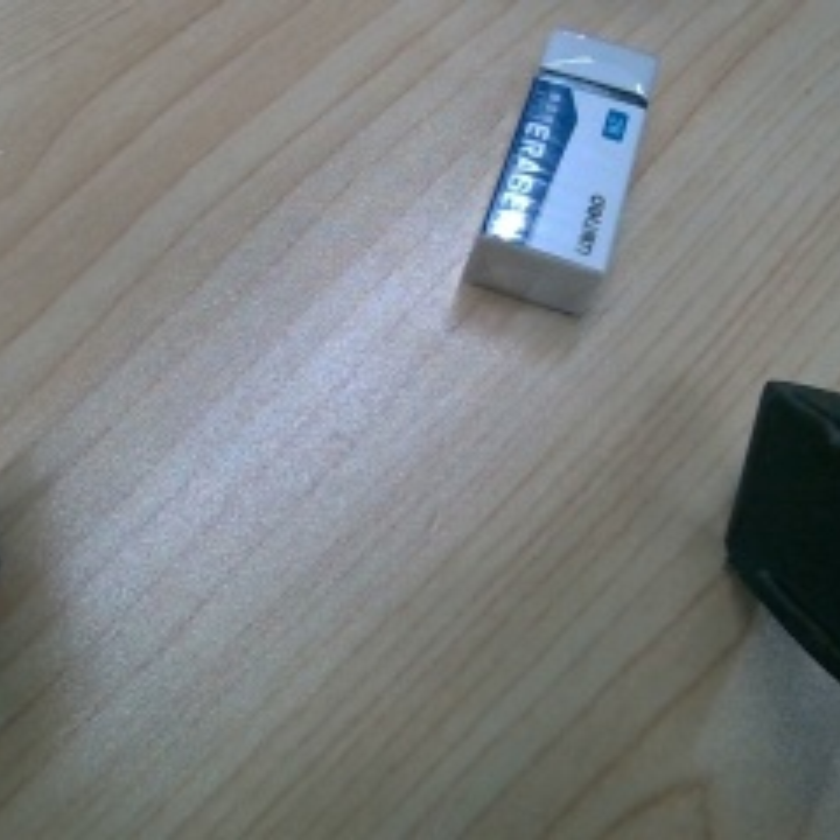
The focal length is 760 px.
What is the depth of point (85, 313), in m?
0.109
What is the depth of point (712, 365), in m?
0.107
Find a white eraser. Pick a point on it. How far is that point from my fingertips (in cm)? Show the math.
Where the fingertips would meet: at (379, 433), depth ≈ 11.2 cm
White eraser: at (565, 166), depth ≈ 10.5 cm
Forward = object depth − fingertip depth = 10.5 − 11.2 = -0.7 cm
Right of the fingertips ≈ 2.5 cm
Down from the fingertips ≈ -3.7 cm
Total distance = √(forward² + right² + down²) = √((-0.7)² + 2.5² + (-3.7)²) = 4.5 cm
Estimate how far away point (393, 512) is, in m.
0.098
